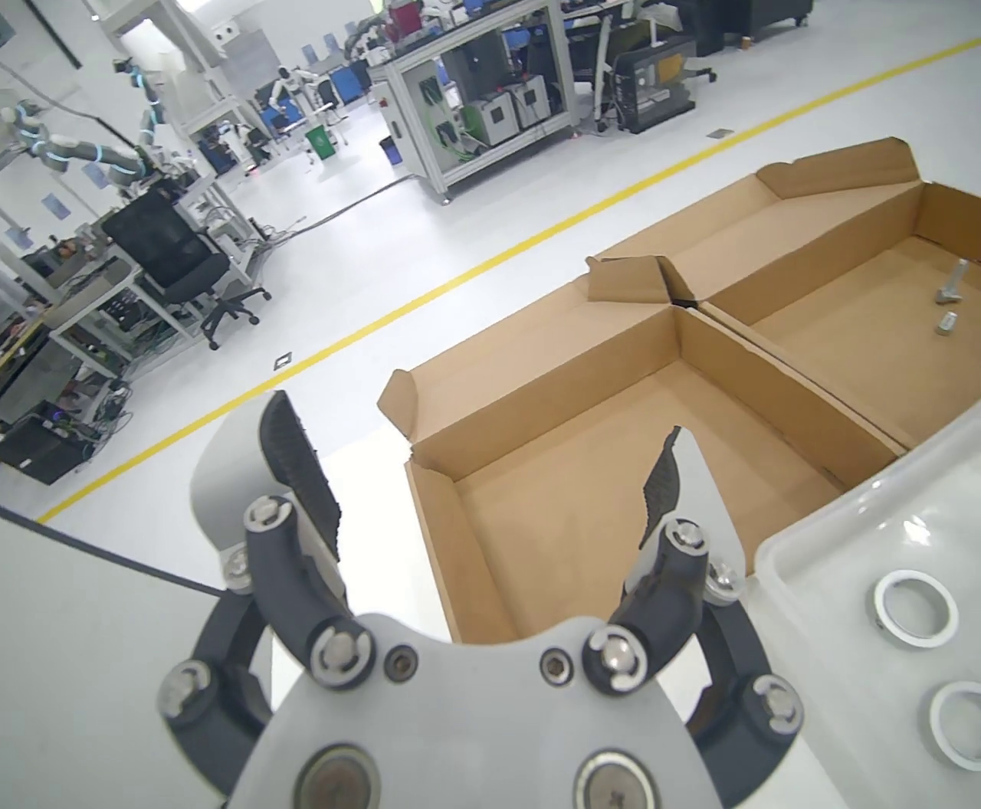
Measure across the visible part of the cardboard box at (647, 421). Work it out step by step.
Real size ≈ 32.7 cm
Endpoints: (416, 506), (791, 370)
Size in pixels = √((791 − 416)² + (506 − 370)²) = 399 px
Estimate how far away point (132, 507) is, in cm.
186.0
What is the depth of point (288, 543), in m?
0.071
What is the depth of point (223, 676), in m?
0.065
